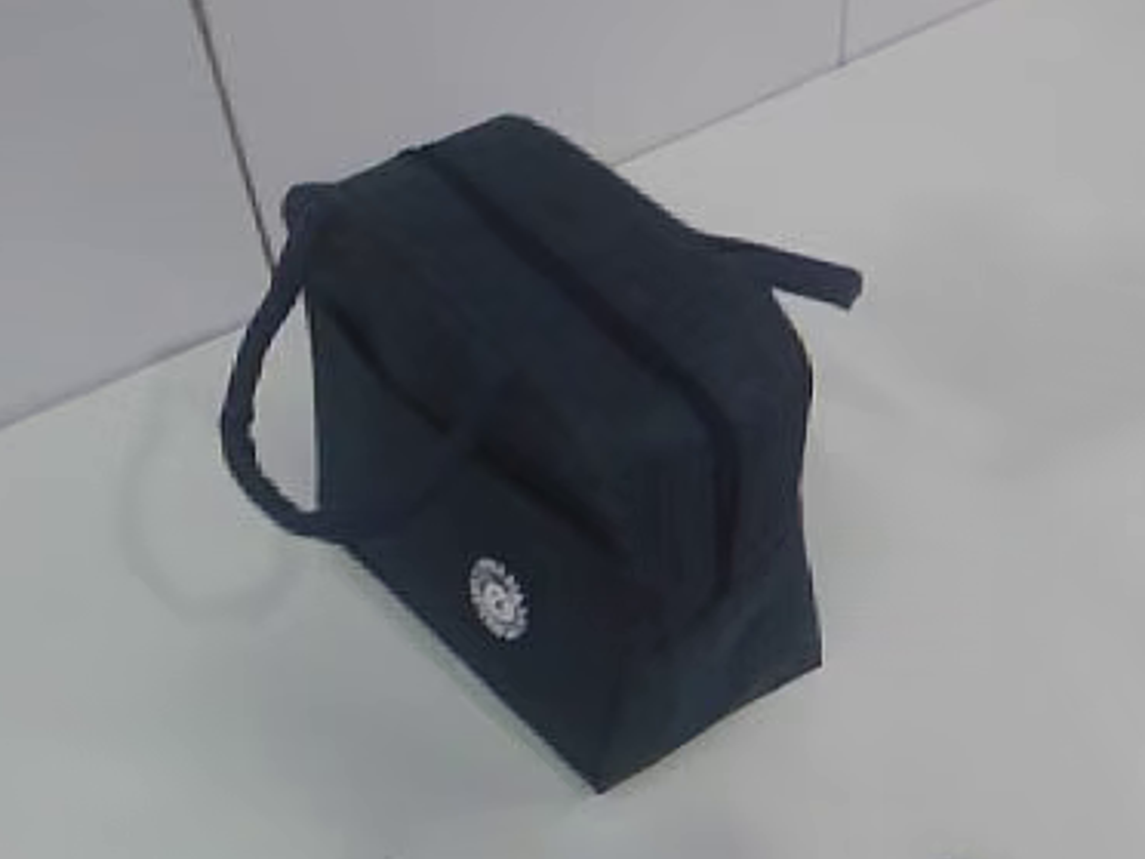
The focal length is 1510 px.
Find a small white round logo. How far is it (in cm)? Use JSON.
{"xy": [497, 595], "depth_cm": 57.8}
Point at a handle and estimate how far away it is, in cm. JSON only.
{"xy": [340, 524], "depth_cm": 61.0}
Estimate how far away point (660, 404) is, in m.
0.493
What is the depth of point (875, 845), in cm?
58.2
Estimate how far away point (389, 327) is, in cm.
55.8
